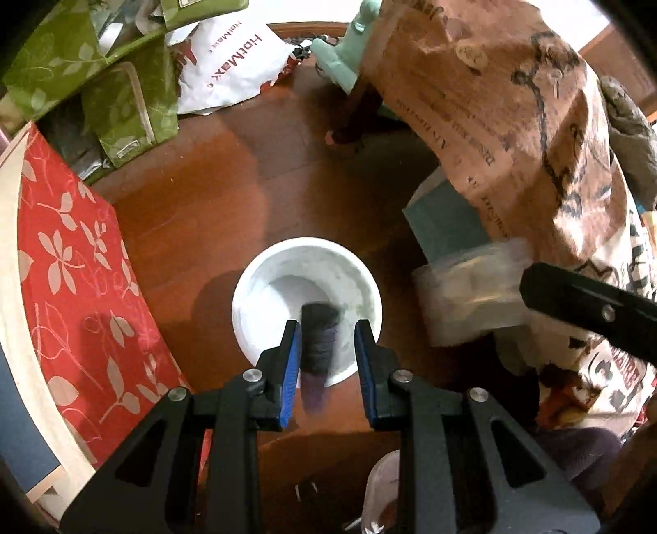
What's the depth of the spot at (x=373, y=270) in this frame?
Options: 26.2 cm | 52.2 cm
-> 52.2 cm
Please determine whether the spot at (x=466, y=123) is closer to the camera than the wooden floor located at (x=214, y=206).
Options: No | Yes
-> Yes
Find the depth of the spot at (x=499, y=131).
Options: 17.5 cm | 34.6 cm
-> 17.5 cm
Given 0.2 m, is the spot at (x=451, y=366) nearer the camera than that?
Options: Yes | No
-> No
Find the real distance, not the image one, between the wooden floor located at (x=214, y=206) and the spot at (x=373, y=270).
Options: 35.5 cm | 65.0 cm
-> 35.5 cm
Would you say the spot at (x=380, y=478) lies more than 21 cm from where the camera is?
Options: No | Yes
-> Yes
